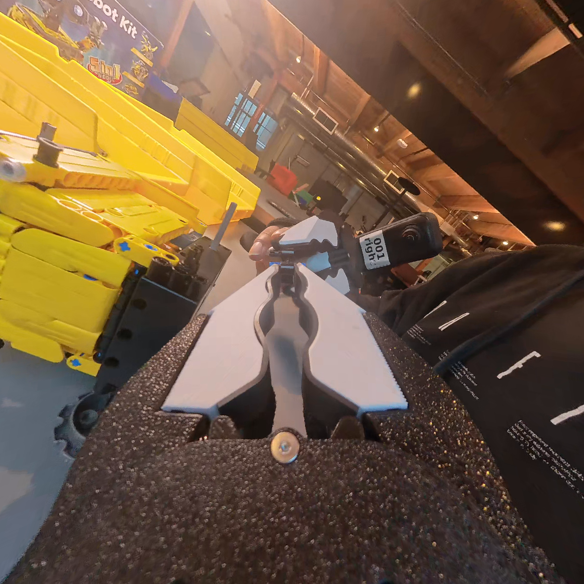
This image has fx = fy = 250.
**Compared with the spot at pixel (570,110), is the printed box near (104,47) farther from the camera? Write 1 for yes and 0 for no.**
0

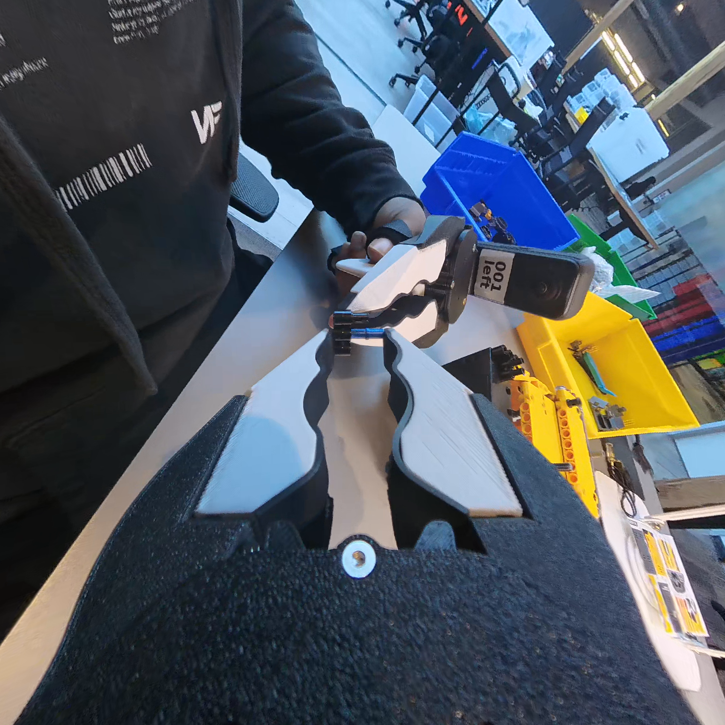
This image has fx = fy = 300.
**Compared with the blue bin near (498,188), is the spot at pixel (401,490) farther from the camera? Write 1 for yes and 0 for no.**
0

